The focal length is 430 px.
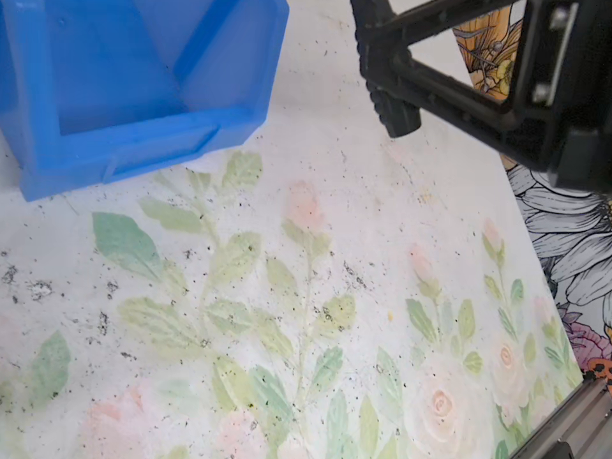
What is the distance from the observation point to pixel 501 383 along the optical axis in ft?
1.581

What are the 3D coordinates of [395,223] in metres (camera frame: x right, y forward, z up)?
(0.094, 0.458, 0.005)

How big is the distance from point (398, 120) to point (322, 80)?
295 millimetres

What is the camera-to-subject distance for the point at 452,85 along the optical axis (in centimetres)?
17.5

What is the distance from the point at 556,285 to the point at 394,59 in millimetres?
675

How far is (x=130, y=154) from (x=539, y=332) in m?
0.565

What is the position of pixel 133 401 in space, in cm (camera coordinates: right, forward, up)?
(-9.9, 23.7, -9.2)

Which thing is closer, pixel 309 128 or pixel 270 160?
pixel 270 160

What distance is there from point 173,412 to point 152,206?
0.126 metres

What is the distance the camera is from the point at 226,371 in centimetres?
27.9

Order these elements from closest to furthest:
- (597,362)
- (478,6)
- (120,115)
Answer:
(478,6) < (120,115) < (597,362)

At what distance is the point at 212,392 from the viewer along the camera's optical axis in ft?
0.879

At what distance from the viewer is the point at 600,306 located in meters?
0.672

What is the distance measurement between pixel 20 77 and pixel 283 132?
24.2 cm

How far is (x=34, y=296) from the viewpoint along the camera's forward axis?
0.226m

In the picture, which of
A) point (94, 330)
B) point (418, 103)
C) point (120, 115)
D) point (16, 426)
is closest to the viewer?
point (418, 103)

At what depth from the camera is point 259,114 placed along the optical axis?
297 millimetres

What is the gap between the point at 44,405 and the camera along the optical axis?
0.690 feet

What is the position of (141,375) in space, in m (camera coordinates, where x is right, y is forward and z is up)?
(-0.097, 0.245, -0.081)

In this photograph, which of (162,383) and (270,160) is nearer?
(162,383)

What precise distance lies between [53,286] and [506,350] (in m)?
0.485

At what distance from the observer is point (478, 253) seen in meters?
0.548

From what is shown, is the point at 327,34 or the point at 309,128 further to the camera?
the point at 327,34
